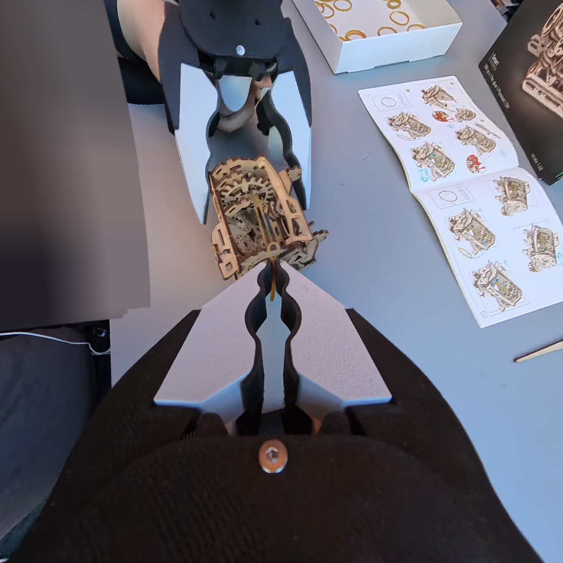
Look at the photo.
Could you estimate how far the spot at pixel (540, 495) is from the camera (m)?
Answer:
0.193
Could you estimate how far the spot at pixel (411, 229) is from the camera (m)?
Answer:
0.258
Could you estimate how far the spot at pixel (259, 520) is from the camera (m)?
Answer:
0.042
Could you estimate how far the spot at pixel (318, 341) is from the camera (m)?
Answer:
0.082
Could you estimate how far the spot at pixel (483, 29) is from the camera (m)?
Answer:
0.371
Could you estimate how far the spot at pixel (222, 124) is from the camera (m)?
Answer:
0.243
